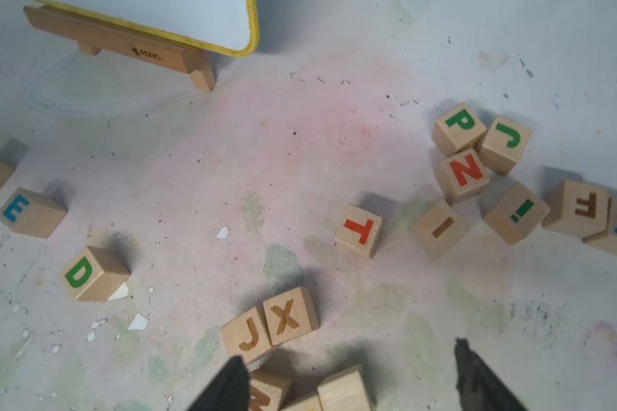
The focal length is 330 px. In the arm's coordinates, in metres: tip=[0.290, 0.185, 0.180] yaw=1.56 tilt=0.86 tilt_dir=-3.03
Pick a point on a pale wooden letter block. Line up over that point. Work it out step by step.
Pale wooden letter block: pixel (519, 211)
Where the gripper would land: (378, 337)
Offset right in the picture ≈ 0.105 m
Offset up in the picture ≈ 0.080 m
Picture right, in the arm's axes = (cos(yaw), sin(yaw)) = (cos(1.56), sin(1.56)) = (0.011, 1.000)
Picture up, in the arm's axes = (-sin(yaw), cos(yaw)) = (-1.000, 0.011)
Move = offset right * picture right + offset up * picture up = 0.105 * (0.011, 1.000) + 0.080 * (-1.000, 0.011) = (-0.079, 0.106) m
New position = tip + move = (0.290, 0.185) + (-0.079, 0.106) = (0.211, 0.291) m
Distance to move = sqrt((-0.079)^2 + 0.106^2) = 0.132 m
Lined up already (within 0.02 m)? 0.132 >= 0.02, so no
